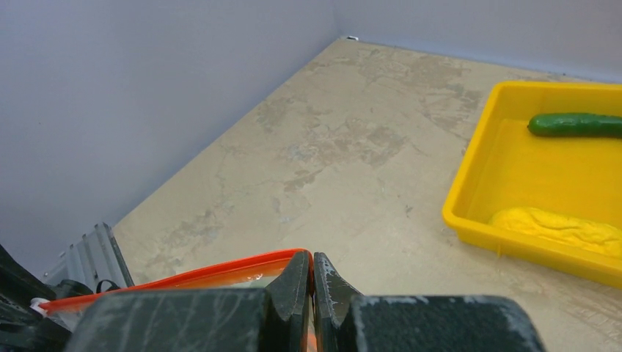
How far away does the spot at pixel <263, 84> sit from the point where this was shot?
The camera is separated from the spot at pixel <263, 84> by 78.1 cm.
Quick one: depth of the spot at pixel <19, 101>?
Seen from the camera, the spot at pixel <19, 101> lies at a depth of 51.2 cm.
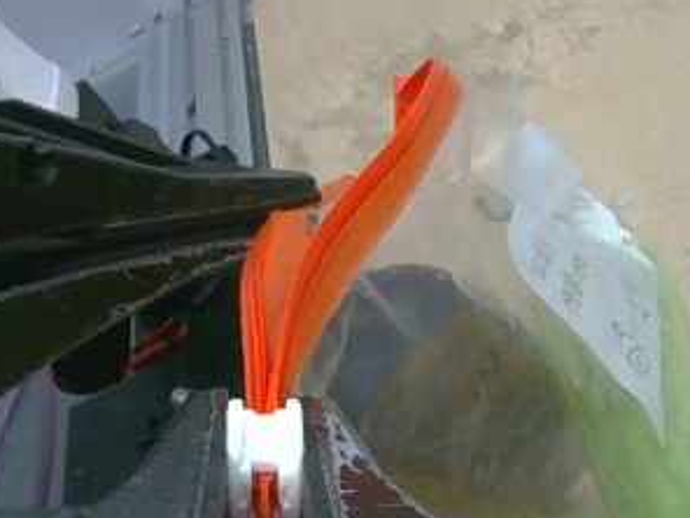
How far away does the spot at pixel <66, 269> sit from the point where this was shot?
The camera is separated from the spot at pixel <66, 269> by 18.5 cm.
Quick one: depth of the spot at pixel <294, 379>?
Seen from the camera, the spot at pixel <294, 379> lies at a depth of 14.2 cm.
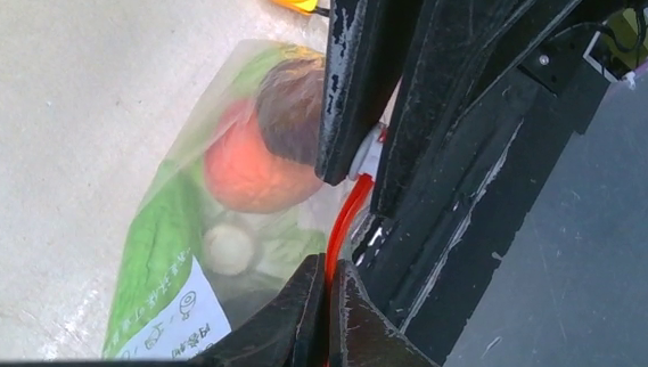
How far away does the spot at pixel <11, 192> sit from the point where this was shot?
The camera is separated from the spot at pixel <11, 192> by 34.7 cm.
Quick one: depth of the spot at pixel <85, 170>?
Seen from the camera, the spot at pixel <85, 170> lies at a depth of 35.9 cm.
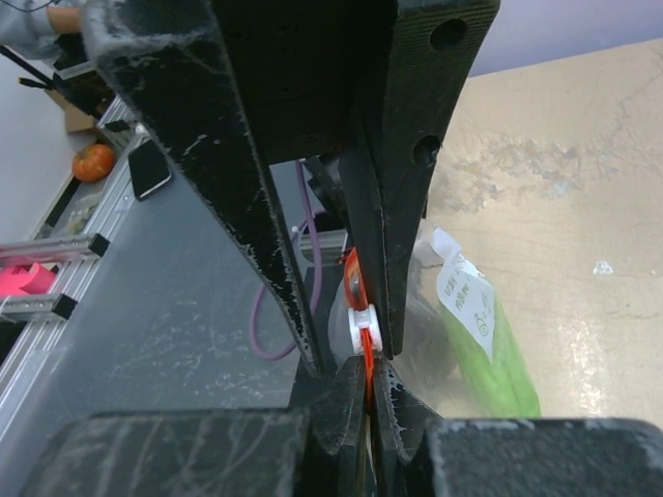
How far away does the spot at pixel <12, 221> sit from the point where this was shot?
The camera is separated from the spot at pixel <12, 221> by 242.3 cm.
Quick one: depth of the spot at pixel <218, 298>?
Seen from the camera, the spot at pixel <218, 298> lies at a depth of 58.1 cm.
